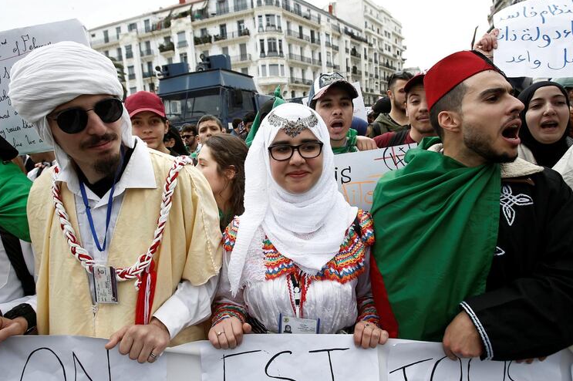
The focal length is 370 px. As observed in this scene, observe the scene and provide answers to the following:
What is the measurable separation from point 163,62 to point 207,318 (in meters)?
51.9

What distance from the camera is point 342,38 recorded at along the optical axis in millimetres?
57660

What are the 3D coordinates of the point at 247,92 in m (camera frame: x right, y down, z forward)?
(-1.30, -3.32, 12.42)

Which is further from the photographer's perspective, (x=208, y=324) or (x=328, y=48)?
(x=328, y=48)

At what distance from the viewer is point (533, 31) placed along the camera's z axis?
2.71m

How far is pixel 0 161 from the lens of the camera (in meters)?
1.90

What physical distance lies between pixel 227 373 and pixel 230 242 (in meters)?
0.57

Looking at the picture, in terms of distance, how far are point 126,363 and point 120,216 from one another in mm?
634

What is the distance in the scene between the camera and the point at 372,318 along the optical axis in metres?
1.70

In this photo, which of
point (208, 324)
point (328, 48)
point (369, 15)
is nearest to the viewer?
point (208, 324)

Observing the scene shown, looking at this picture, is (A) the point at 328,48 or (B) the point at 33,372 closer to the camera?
(B) the point at 33,372

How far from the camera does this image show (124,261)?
1.57 metres

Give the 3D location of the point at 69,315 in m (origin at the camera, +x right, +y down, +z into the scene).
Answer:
(-0.93, 0.54, 1.60)

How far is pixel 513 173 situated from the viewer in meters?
1.58

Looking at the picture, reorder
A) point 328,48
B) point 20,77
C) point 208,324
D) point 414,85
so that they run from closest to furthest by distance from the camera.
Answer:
point 20,77, point 208,324, point 414,85, point 328,48

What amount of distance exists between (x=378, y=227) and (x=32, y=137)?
6.95 ft

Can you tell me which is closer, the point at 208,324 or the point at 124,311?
the point at 124,311

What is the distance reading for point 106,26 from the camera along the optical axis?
182 feet

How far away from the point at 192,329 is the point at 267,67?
46.8 m

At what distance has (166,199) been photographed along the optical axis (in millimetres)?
1604

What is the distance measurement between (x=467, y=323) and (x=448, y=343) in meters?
0.11

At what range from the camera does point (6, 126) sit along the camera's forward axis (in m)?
2.33

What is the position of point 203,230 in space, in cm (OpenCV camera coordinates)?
(-38, 18, 170)
